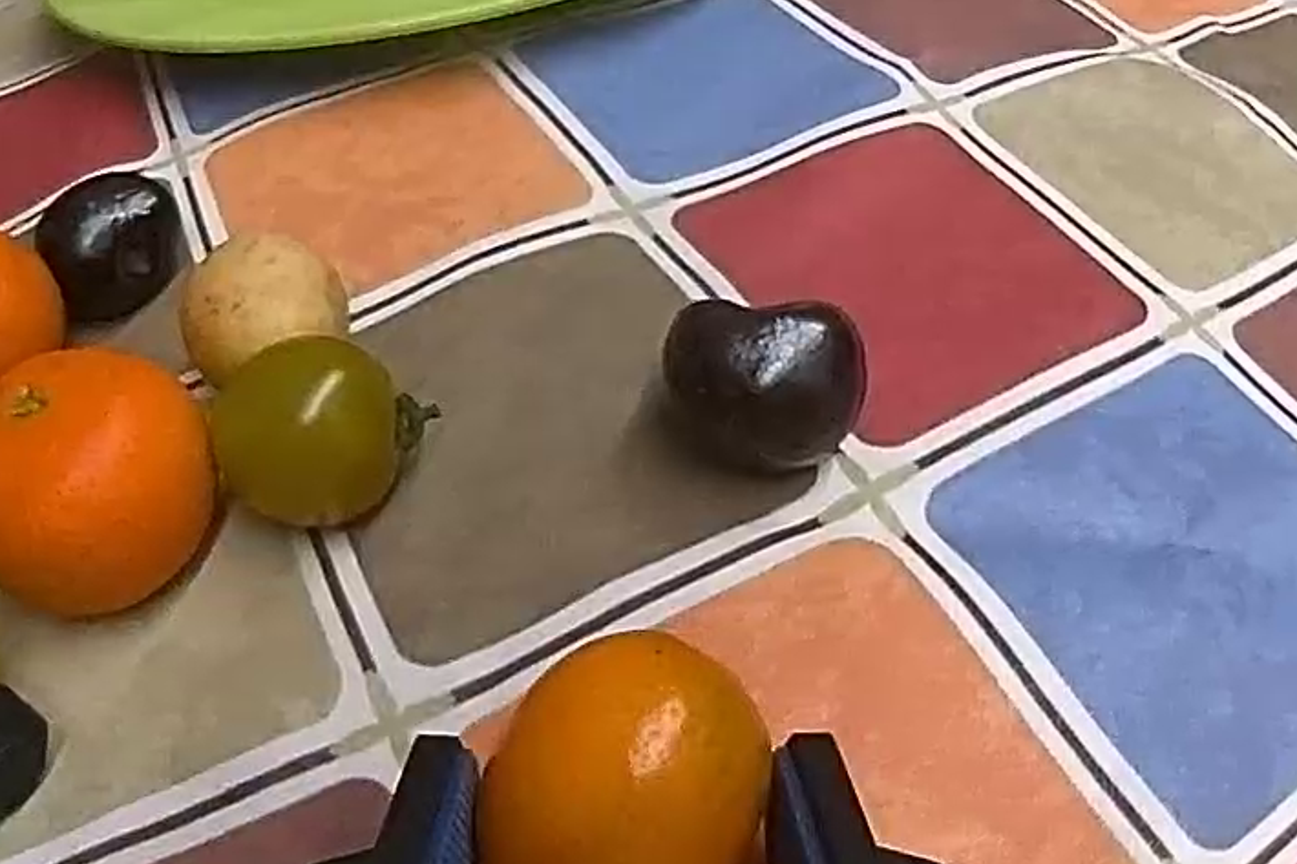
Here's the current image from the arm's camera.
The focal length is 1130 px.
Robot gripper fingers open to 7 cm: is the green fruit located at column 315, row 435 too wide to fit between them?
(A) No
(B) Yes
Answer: A
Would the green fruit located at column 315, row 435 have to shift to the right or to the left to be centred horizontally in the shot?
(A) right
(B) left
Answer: A
